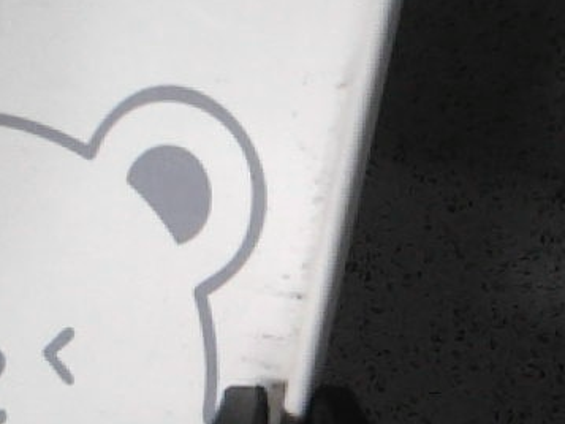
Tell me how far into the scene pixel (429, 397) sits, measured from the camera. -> Looks like 21.5 centimeters.
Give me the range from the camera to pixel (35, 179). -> Close to 14.0 centimeters.
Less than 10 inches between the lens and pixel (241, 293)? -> Yes.
